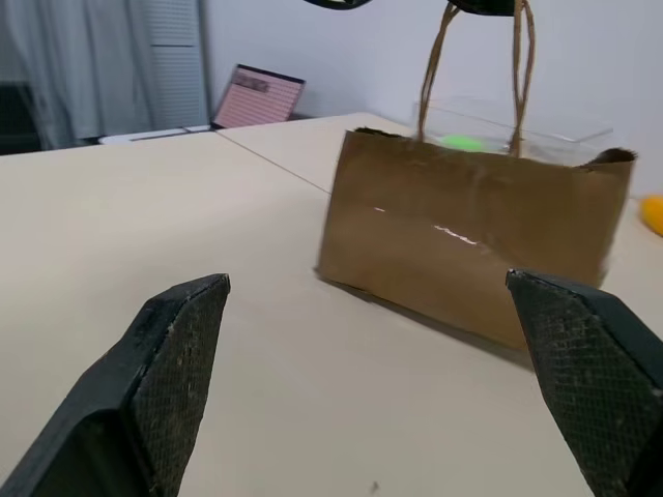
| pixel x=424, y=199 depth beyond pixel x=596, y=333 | 0.23 m |
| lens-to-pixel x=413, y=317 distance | 0.32 m |
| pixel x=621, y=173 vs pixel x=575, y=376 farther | Pixel x=621, y=173 |
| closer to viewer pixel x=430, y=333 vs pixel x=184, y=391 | Pixel x=184, y=391 |
